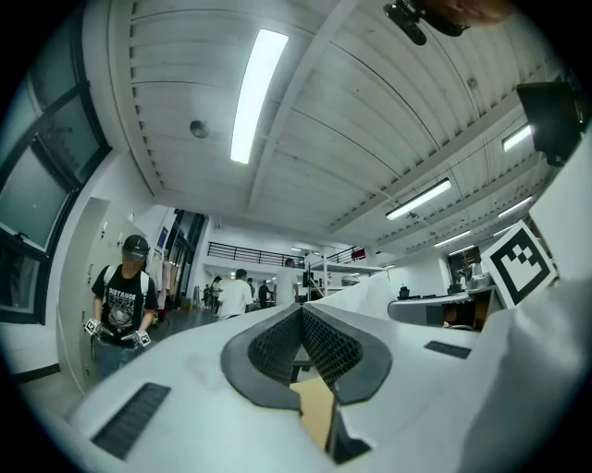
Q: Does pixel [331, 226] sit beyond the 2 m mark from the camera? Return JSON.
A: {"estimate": true}
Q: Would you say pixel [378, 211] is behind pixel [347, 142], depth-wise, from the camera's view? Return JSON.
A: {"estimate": true}
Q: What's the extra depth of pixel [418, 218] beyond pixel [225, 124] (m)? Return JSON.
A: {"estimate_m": 1.13}
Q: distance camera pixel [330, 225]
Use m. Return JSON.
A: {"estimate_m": 3.21}
